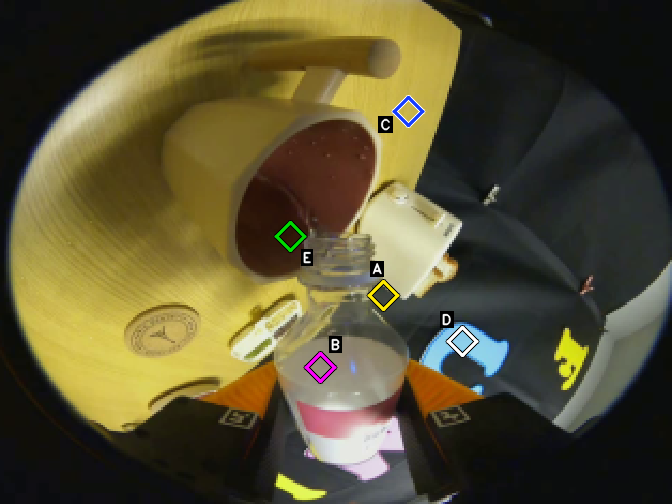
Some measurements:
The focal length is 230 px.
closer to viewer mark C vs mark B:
mark B
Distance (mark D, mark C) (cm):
72.5
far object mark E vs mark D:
mark D
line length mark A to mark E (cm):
62.6
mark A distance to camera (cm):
69.2
